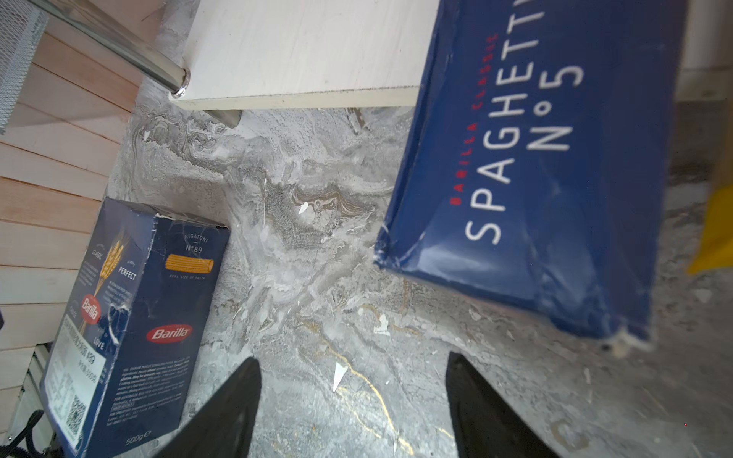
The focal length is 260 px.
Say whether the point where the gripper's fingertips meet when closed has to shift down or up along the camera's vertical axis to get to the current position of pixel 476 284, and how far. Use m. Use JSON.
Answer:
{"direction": "up", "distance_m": 0.036}

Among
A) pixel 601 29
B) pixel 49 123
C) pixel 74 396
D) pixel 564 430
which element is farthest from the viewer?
pixel 49 123

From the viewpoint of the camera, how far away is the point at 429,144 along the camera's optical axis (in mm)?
88

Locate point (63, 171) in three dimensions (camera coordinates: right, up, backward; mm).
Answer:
(-547, 95, -485)

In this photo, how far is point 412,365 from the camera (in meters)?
0.168

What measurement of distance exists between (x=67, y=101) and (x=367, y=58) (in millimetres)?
641

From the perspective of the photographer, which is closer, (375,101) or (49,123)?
(375,101)

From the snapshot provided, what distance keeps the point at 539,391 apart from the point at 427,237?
124mm

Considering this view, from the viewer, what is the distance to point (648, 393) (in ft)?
0.388

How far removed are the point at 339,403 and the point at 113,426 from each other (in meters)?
0.193

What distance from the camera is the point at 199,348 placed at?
26.9 cm

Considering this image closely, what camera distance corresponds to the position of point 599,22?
0.218ft

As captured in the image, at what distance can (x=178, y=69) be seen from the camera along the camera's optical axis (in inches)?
9.97

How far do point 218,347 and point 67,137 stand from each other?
0.537m

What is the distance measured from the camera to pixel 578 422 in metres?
0.127

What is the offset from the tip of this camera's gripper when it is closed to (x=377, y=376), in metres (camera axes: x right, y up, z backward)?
(0.017, -0.047, -0.082)

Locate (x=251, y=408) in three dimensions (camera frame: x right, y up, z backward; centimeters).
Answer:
(-3.4, -5.8, -8.7)

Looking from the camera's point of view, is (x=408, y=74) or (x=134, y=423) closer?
(x=408, y=74)

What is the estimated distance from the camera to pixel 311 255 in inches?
8.80

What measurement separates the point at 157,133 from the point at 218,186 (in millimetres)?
215

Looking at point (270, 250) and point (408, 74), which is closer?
point (408, 74)

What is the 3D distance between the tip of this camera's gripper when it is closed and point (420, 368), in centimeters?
9.0

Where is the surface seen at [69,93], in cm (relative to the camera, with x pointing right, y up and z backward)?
(-52.7, 23.1, -47.7)

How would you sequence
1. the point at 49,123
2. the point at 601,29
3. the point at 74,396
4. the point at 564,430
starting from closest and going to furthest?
the point at 601,29 < the point at 564,430 < the point at 74,396 < the point at 49,123

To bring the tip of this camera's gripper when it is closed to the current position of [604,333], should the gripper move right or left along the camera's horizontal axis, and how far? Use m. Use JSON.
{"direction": "right", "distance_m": 0.054}

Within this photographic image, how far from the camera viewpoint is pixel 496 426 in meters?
0.060

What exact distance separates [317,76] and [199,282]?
0.210 meters
